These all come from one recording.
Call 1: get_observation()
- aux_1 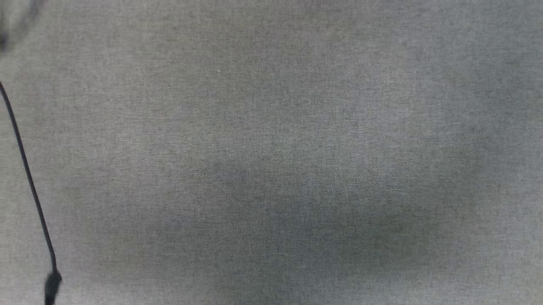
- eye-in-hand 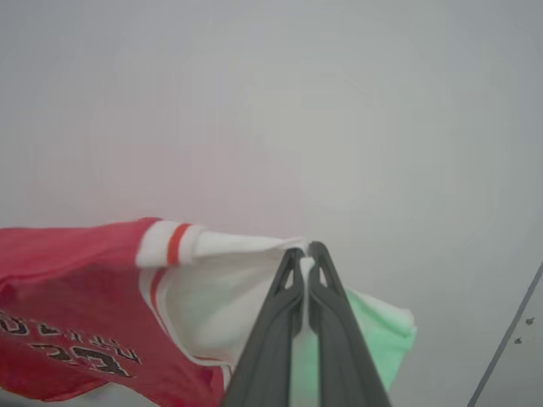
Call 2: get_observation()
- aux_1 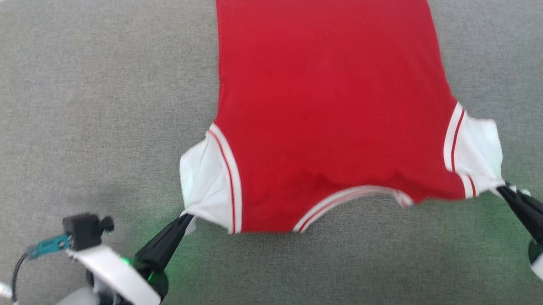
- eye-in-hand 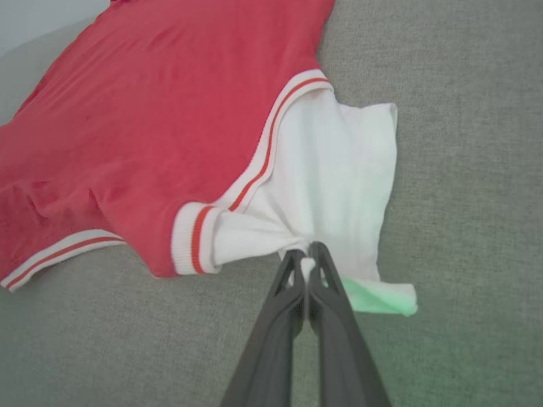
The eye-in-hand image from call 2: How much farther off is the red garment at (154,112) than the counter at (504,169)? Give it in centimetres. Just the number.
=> 10
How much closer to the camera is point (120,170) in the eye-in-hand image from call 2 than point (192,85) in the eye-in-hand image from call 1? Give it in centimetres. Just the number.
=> 6
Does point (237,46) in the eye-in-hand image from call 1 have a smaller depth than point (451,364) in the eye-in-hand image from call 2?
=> no
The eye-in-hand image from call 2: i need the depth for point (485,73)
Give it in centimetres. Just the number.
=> 15
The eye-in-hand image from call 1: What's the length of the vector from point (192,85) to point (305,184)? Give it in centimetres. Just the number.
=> 14
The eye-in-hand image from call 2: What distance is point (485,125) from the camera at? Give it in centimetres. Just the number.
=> 14
